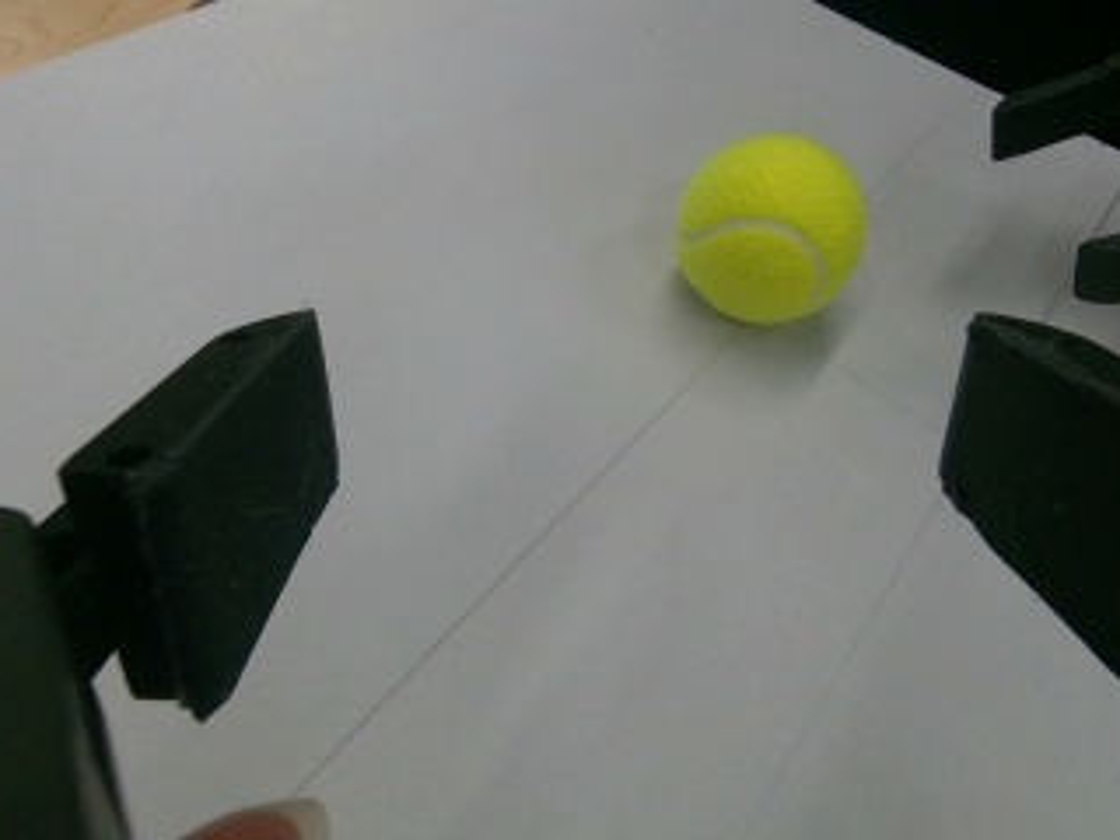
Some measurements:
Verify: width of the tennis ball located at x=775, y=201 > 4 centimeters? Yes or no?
yes

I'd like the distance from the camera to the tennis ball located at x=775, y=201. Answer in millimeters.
245 millimeters

